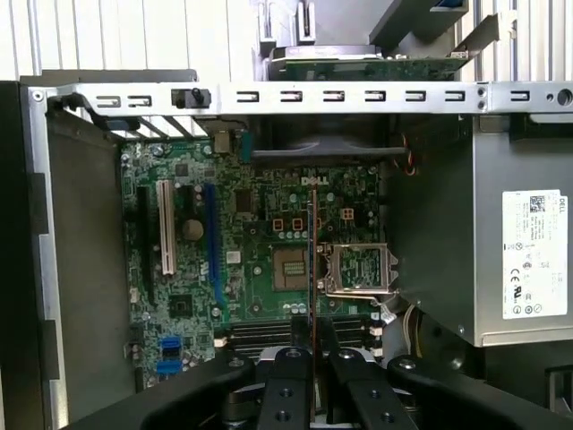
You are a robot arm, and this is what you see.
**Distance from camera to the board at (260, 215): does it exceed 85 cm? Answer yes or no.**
No.

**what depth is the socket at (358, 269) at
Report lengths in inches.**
The camera is 13.9 in from the socket at (358, 269).

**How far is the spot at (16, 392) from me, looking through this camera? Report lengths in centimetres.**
Maybe 17.8 cm.

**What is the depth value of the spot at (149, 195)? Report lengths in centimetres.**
I'd estimate 33.0 cm.

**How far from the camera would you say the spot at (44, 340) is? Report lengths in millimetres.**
Its depth is about 182 mm.

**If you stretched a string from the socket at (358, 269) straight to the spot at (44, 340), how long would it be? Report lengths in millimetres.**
Straight line: 261 mm.

